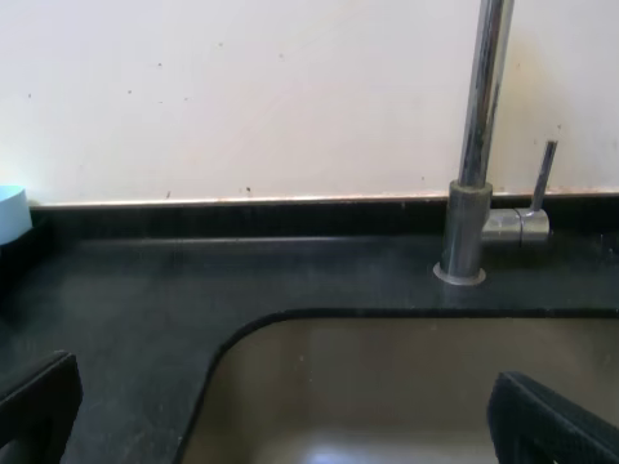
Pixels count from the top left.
Prompt: Gripper needs to go left or right to reach the chrome tap at (476, 224)?
Response: right

Prompt: if the hand moves 40cm straight ahead, does it still fall short of the chrome tap at (476, 224)
Response: no

Prompt: Give the two-axis move, ignoring depth, that centers the gripper on the sink basin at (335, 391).
Response: right by 4.5cm / down by 24.4cm

